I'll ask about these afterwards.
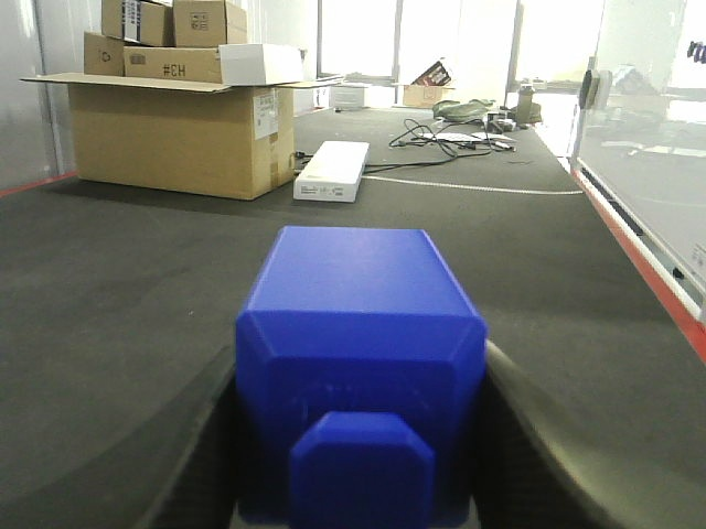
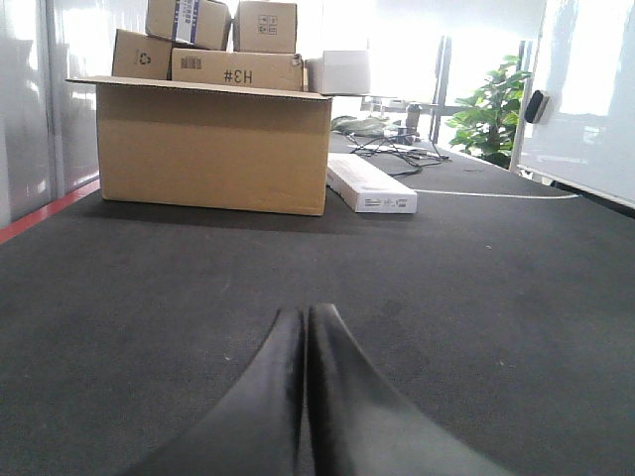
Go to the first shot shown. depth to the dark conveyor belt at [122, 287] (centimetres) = 75.7
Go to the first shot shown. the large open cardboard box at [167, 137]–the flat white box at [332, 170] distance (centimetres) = 38.2
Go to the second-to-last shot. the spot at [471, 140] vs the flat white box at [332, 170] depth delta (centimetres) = 89.8
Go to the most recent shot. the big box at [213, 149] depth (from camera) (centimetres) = 94.8
